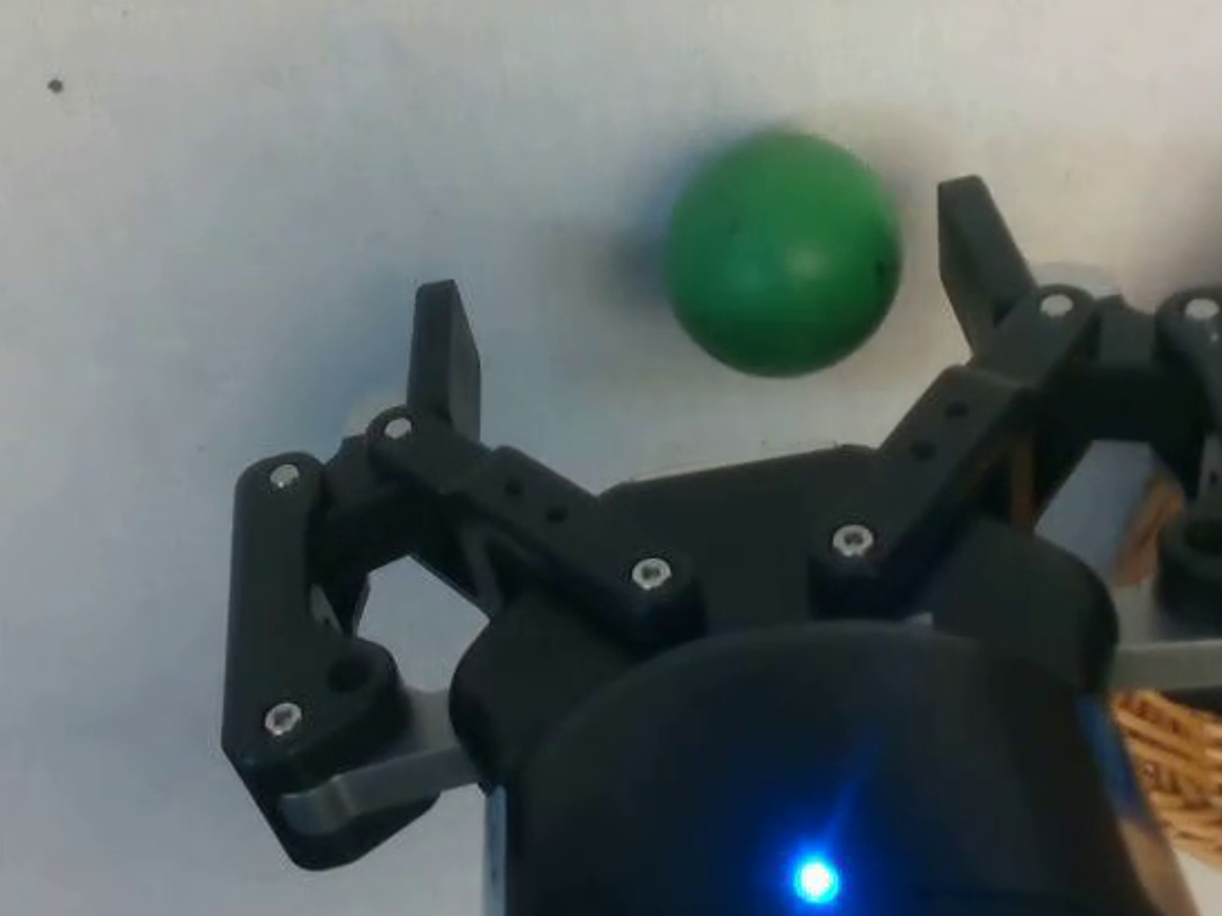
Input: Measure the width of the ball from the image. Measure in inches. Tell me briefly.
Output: It measures about 1.5 in.
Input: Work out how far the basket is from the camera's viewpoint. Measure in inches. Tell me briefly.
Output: About 10.9 in.
